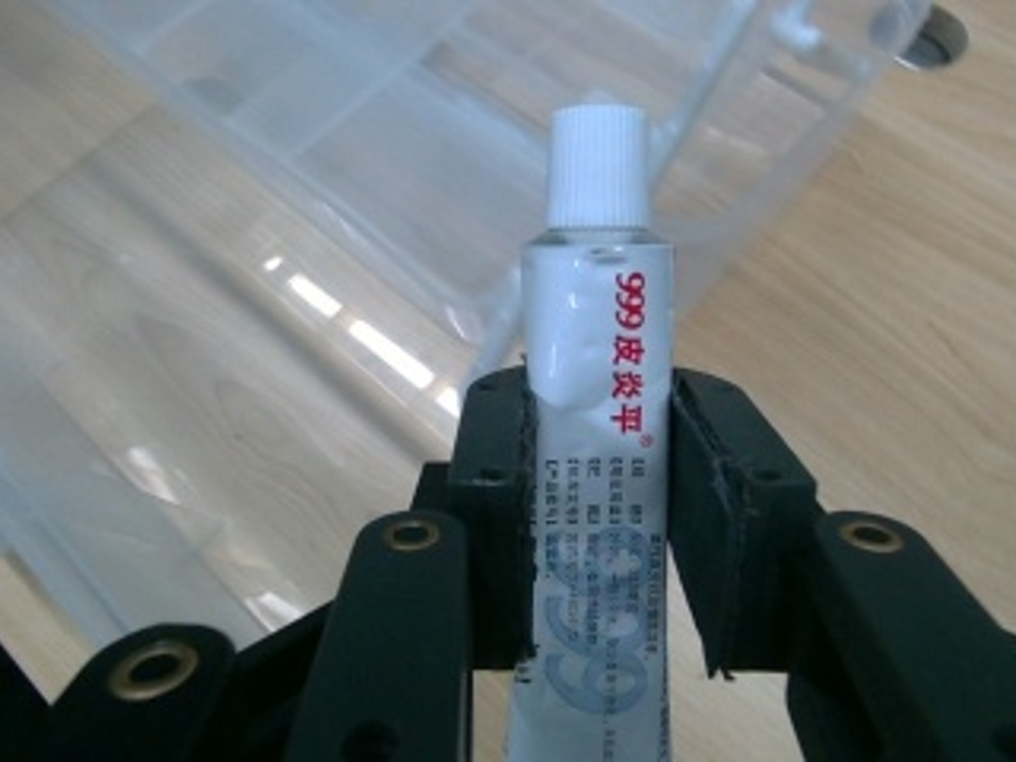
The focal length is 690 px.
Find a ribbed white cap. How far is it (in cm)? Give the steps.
Position in the image: (598, 153)
Opposite edges: (596, 106), (596, 227)
Apparent size = 227 − 106 = 121 px
Physical size ≈ 1.8 cm
Distance = focal length × physical size / apparent size = 690 × 1.8 / 121 = 10.3 cm
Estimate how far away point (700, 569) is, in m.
0.09
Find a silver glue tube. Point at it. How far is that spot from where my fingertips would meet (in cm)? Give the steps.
Where the fingertips would meet: at (592, 433), depth ≈ 11.2 cm
Silver glue tube: at (588, 690), depth ≈ 9.4 cm
Ahead = object depth − fingertip depth = 9.4 − 11.2 = -1.8 cm
Right of the fingertips ≈ -0.2 cm
Down from the fingertips ≈ 3.4 cm
Distance = √(ahead² + right² + down²) = √((-1.8)² + (-0.2)² + 3.4²) = 3.9 cm
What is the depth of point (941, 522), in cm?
28.2
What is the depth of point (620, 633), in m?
0.09
